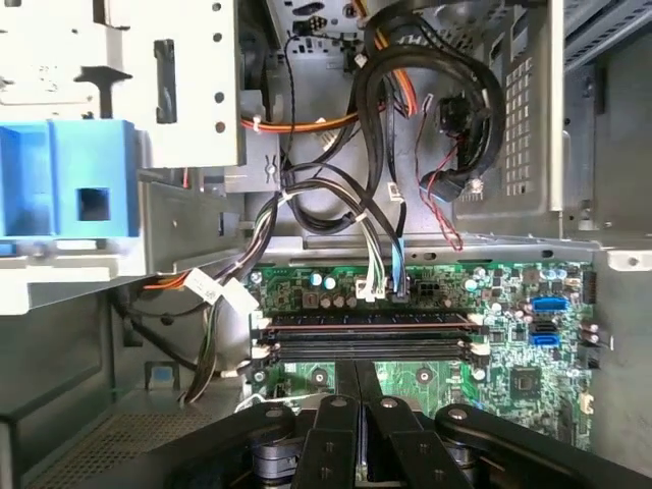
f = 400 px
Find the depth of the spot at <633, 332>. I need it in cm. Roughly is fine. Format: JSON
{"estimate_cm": 25}

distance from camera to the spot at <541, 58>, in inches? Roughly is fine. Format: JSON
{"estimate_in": 6}

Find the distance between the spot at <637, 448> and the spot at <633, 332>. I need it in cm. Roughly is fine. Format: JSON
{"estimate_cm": 7}

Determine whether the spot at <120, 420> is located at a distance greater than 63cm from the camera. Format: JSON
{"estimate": false}

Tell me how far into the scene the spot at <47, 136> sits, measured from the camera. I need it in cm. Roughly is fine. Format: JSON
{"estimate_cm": 13}

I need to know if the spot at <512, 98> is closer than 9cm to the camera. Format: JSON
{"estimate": false}

